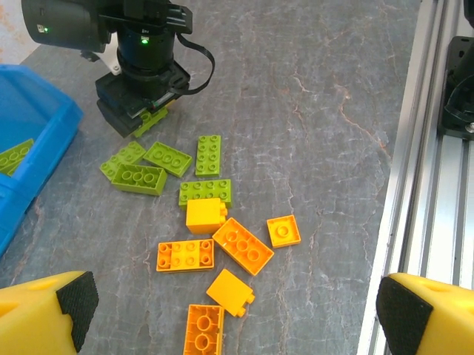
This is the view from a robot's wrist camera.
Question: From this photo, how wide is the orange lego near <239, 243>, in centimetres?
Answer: 3.3 cm

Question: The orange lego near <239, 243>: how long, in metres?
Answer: 0.064 m

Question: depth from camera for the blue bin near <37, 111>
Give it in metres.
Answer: 0.443 m

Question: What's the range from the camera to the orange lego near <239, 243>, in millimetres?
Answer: 321 mm

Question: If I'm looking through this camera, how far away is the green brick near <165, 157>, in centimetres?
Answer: 40.4 cm

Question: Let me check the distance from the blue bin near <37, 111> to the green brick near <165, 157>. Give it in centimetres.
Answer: 22.3 cm

